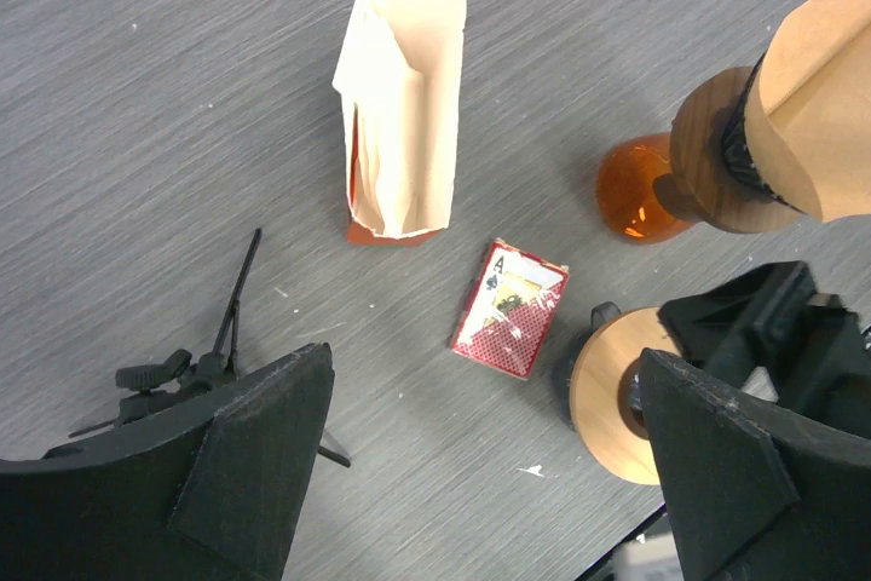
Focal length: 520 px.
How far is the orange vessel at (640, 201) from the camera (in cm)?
41.4
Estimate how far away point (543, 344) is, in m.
0.43
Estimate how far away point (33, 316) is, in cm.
35.8
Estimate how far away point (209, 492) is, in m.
0.09
